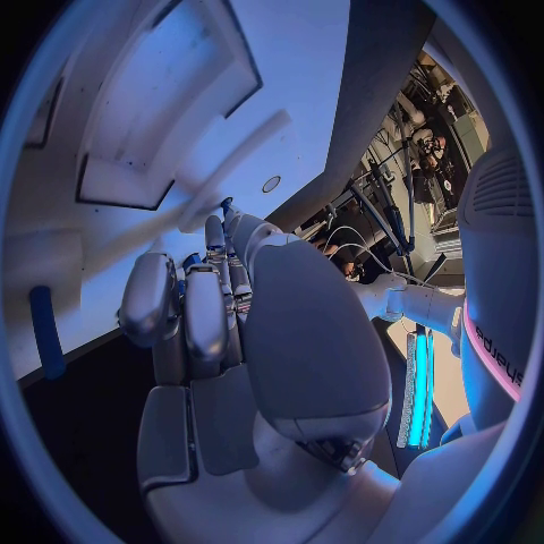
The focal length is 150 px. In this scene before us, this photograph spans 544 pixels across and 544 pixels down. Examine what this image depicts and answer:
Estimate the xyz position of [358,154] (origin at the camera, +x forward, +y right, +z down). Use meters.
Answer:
(0.250, 0.189, -0.196)

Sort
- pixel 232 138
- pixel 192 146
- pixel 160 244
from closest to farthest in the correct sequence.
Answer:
1. pixel 192 146
2. pixel 232 138
3. pixel 160 244

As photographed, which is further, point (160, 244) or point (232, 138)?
point (160, 244)

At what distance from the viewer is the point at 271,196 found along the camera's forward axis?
182 millimetres

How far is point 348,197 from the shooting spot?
3.851ft

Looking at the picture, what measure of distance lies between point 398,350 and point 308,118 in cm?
251.9

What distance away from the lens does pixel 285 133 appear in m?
0.10

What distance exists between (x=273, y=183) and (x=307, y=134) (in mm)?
55

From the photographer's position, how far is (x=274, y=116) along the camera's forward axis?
0.262ft

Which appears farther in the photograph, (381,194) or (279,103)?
(381,194)

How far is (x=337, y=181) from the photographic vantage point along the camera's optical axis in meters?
0.35

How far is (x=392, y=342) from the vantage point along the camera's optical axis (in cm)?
170.5

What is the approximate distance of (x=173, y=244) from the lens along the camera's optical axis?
13.0 centimetres

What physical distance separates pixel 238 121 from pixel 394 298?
1.567ft

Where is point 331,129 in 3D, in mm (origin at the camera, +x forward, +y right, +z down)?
(127, 67, -121)

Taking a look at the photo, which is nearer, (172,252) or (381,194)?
(172,252)

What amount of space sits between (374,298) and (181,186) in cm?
42.6

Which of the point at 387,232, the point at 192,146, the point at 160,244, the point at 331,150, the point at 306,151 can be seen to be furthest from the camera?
the point at 387,232

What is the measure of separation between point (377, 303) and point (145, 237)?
1.506 feet

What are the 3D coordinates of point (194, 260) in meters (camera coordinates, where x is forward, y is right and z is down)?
(0.171, -0.089, -0.011)

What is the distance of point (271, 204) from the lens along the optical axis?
210 millimetres

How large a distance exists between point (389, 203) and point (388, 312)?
1.445ft

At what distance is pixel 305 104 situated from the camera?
0.08 metres
